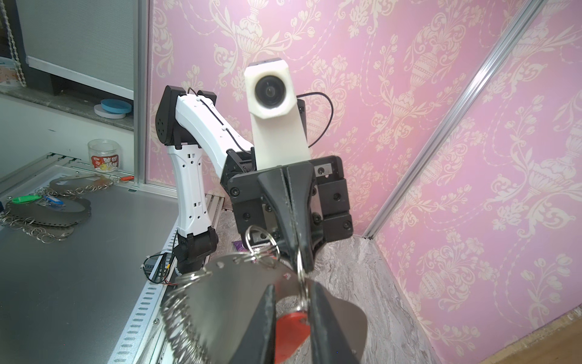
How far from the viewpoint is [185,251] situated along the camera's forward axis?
1.521 feet

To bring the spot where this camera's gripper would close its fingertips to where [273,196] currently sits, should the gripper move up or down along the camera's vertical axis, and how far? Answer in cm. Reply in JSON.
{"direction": "up", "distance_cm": 3.8}

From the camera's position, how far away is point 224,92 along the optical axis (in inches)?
25.63

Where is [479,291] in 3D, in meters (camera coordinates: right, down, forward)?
(0.537, 0.306, 0.586)

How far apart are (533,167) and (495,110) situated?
0.212 meters

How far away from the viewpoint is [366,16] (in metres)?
0.592

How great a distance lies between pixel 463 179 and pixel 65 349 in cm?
108.8

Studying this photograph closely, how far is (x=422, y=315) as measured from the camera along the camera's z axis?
722mm

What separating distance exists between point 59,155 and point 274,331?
103.2 cm

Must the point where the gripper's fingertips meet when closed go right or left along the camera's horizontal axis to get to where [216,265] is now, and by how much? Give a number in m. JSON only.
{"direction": "left", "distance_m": 0.042}

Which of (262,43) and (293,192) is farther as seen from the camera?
(262,43)

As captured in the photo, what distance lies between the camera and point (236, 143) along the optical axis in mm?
344

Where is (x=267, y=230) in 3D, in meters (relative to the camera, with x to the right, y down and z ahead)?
(-0.021, 0.043, 0.178)

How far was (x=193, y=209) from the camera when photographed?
0.465 meters

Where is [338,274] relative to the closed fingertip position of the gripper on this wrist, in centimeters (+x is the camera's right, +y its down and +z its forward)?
(16.6, 28.0, 64.7)

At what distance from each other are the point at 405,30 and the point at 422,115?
28.4cm

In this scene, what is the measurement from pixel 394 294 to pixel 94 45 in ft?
4.033

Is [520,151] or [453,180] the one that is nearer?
[520,151]

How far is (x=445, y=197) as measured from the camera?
742 millimetres

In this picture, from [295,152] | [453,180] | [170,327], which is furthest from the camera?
[453,180]

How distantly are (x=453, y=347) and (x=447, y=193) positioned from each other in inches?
17.64

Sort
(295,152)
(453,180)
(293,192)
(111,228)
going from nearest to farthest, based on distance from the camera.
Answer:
(293,192) < (295,152) < (111,228) < (453,180)

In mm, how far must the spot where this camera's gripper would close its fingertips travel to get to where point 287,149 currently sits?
107

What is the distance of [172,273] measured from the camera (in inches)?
21.10

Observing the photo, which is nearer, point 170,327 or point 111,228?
point 170,327

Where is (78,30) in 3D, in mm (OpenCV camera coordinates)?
(-591, -381, 565)

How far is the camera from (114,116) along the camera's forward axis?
2.317ft
